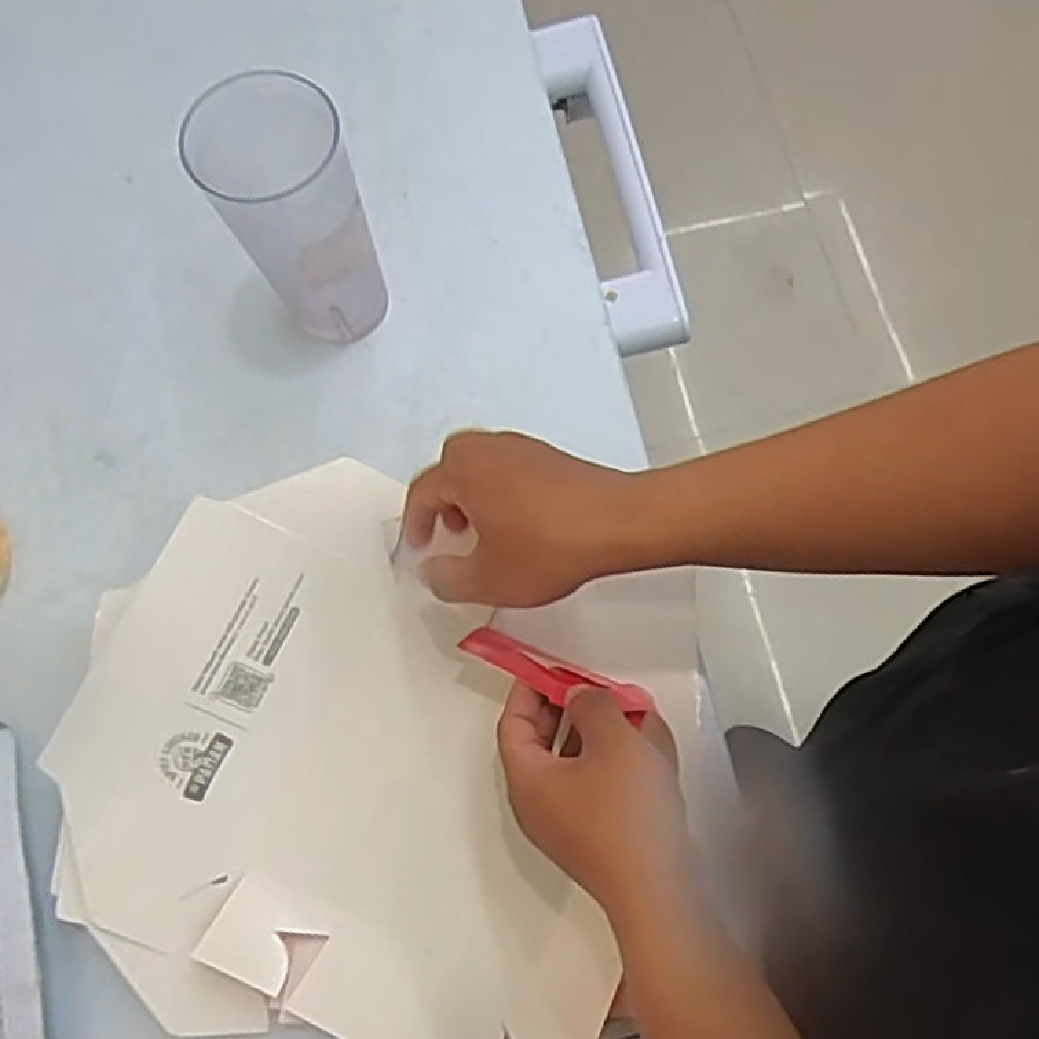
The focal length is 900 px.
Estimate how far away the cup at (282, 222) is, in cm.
54.9
